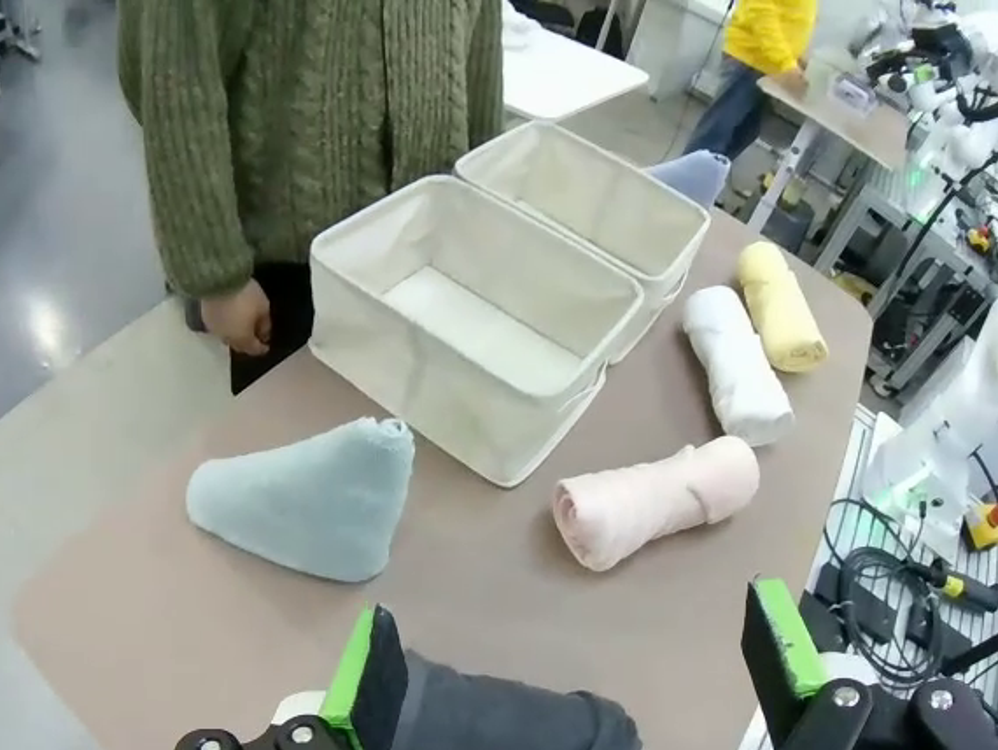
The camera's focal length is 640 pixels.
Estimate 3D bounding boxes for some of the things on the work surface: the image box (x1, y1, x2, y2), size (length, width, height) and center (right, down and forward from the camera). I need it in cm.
1. light blue folded towel: [187, 419, 413, 582], [19.1, 4.5, 20.2], [-16.6, 8.4, 45.0] cm
2. pink rolled towel: [553, 436, 760, 571], [21.3, 8.1, 7.9], [15.6, 12.6, 59.2] cm

